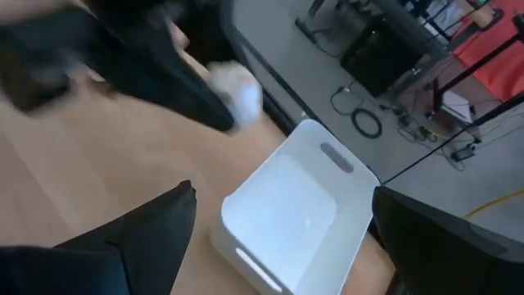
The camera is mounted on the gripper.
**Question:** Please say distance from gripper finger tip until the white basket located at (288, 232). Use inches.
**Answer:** 9.9 inches

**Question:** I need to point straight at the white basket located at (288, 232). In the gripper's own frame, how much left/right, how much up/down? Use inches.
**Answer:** 0.8 inches right, 6.5 inches down

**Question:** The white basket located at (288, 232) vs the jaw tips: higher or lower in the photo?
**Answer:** lower

